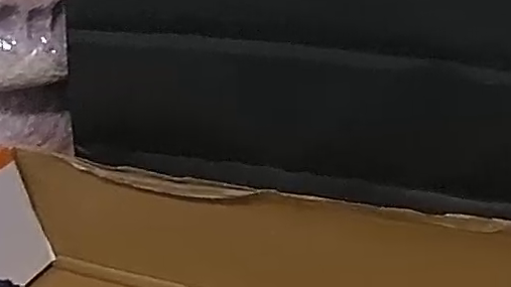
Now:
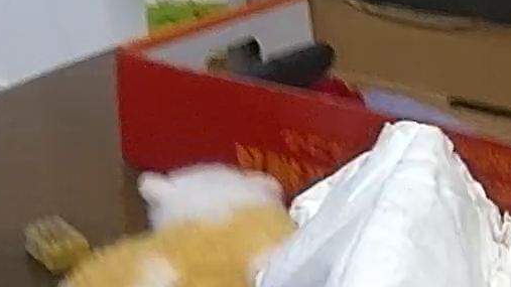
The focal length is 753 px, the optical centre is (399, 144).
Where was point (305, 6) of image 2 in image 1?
[15, 173]
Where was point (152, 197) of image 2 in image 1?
out of view
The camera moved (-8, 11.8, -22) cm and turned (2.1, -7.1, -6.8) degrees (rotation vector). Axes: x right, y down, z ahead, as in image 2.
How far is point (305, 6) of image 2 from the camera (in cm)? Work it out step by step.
Match in image 1: (15, 173)
Lens distortion: too large to triangulate
Depth ≈ 59.3 cm
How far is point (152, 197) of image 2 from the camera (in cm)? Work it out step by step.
Match in image 1: out of view, so can't triangulate
Depth ≈ 30.8 cm
